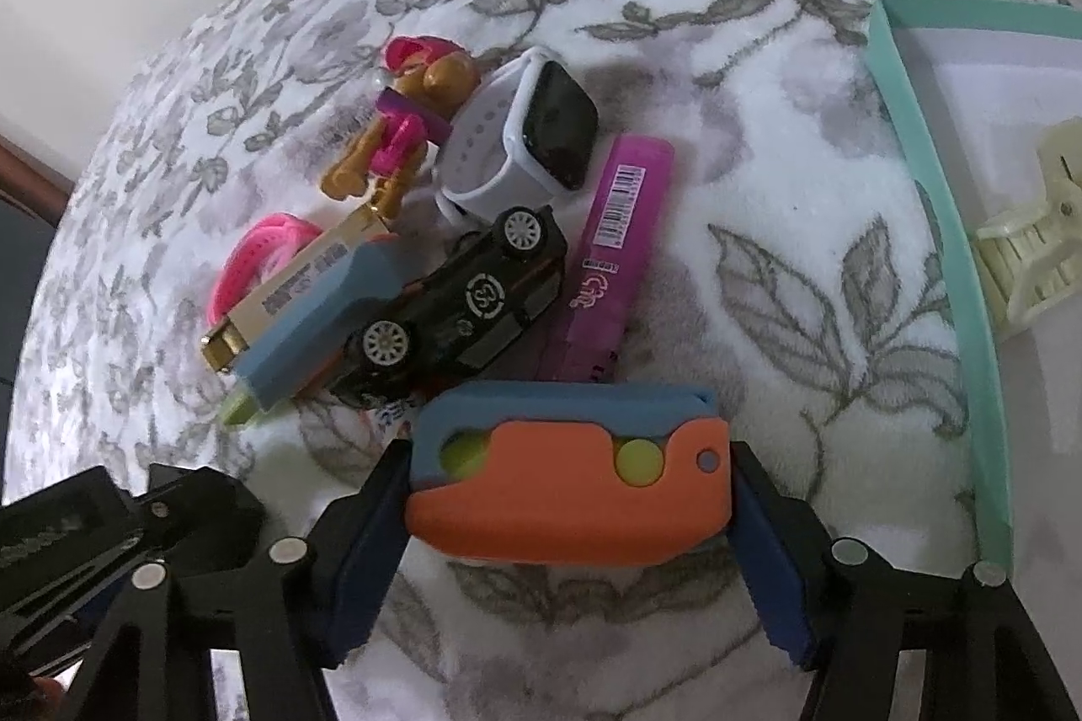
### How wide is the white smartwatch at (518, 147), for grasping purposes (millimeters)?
60 mm.

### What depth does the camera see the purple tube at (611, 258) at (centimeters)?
13.9 cm.

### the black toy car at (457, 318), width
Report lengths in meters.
0.026 m.

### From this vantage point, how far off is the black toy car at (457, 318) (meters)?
0.119 m.

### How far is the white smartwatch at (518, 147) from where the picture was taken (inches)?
5.5 in.

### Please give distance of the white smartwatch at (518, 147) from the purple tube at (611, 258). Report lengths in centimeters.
4.0 cm.

